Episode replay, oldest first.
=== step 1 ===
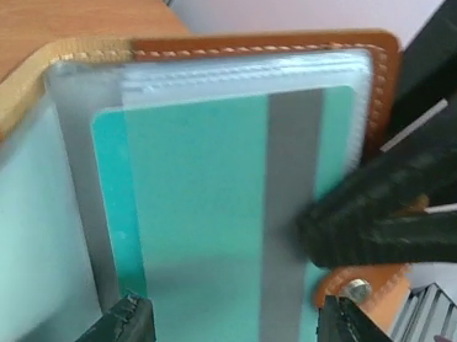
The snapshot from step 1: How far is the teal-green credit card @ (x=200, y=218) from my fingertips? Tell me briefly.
22 millimeters.
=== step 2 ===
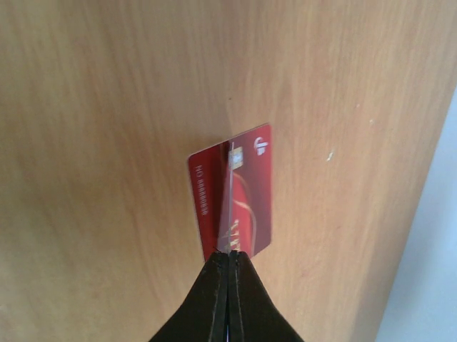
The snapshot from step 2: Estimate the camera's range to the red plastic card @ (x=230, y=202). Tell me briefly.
Maybe 147 millimeters.
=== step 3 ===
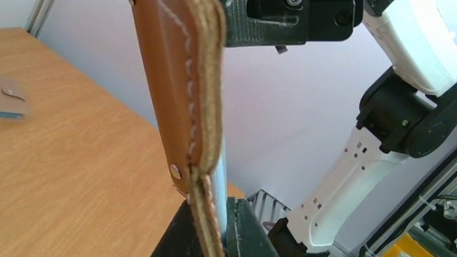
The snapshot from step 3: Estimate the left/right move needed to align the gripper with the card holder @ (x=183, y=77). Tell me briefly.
Roughly 6 millimeters to the left for the card holder @ (x=183, y=77).
